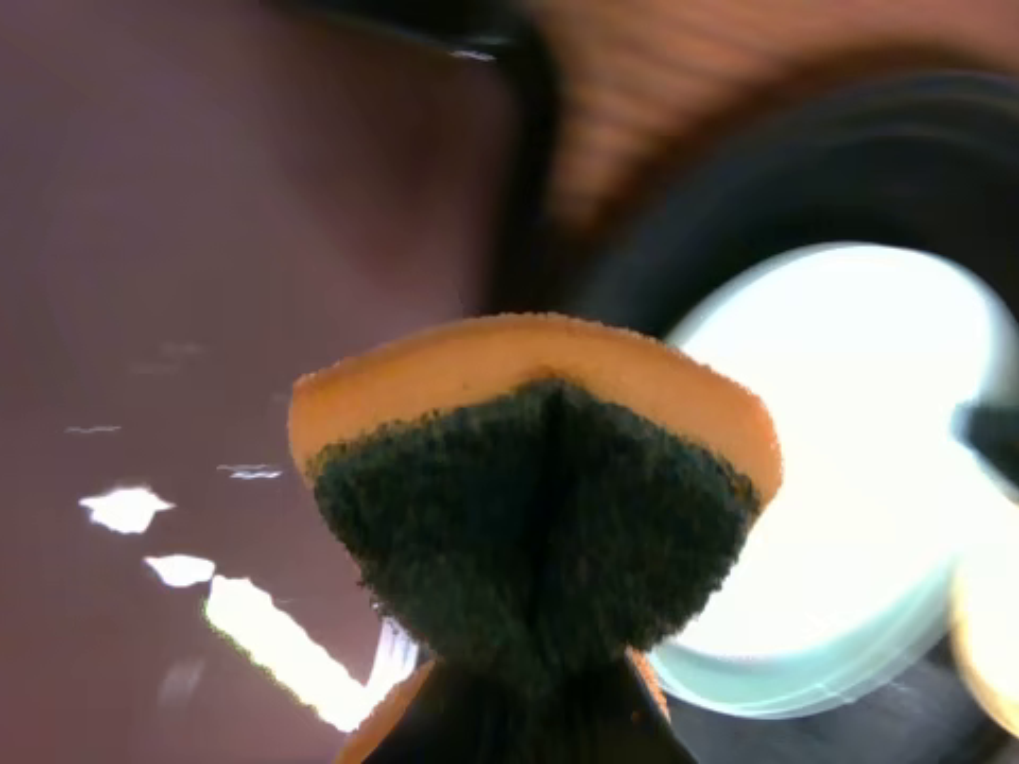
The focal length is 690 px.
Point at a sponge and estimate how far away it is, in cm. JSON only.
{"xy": [538, 463], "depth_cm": 7.4}
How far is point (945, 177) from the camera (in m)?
0.261
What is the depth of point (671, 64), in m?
0.217
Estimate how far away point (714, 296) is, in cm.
24.0
